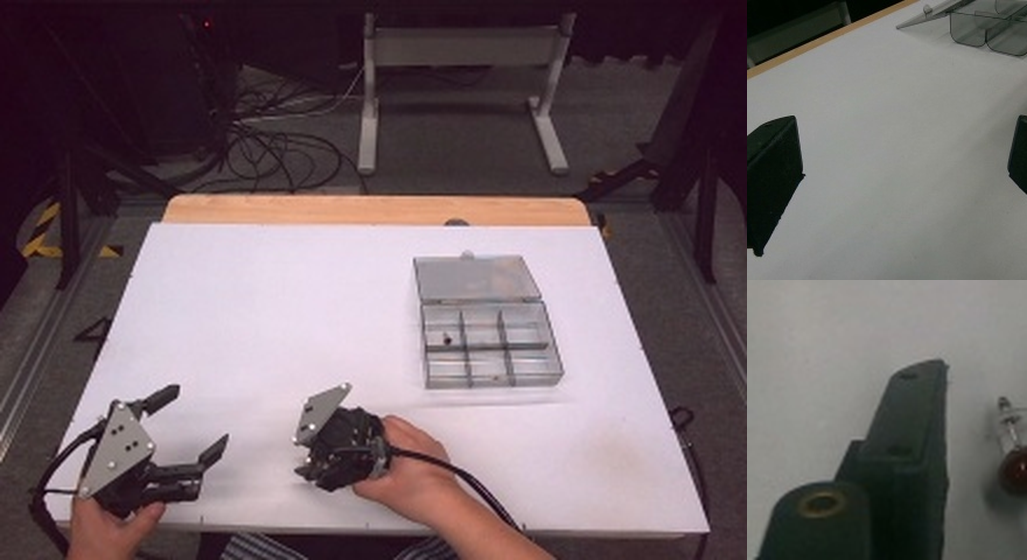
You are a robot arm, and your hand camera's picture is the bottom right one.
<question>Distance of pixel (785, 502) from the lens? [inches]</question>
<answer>Roughly 2.8 inches from the viewpoint.</answer>
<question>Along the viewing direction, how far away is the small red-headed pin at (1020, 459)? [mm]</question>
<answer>I'd say 109 millimetres.</answer>
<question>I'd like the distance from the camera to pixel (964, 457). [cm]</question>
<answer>It's 12.1 centimetres away.</answer>
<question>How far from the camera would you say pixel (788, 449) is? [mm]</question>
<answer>The depth is 126 millimetres.</answer>
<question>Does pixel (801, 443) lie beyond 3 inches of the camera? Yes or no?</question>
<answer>Yes</answer>
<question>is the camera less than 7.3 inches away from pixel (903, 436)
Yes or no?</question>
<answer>Yes</answer>
